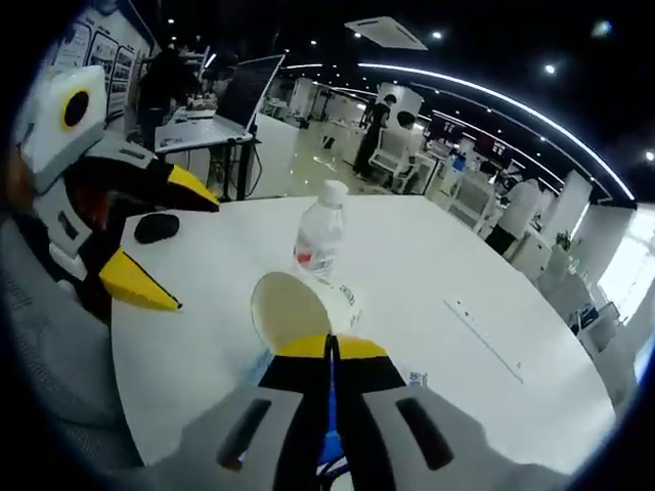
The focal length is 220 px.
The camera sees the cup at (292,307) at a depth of 14 centimeters.
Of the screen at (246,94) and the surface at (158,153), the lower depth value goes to the surface at (158,153).
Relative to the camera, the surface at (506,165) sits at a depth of 208 centimeters.
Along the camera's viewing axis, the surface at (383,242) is 53 centimeters out.
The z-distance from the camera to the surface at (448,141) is 288 centimeters.
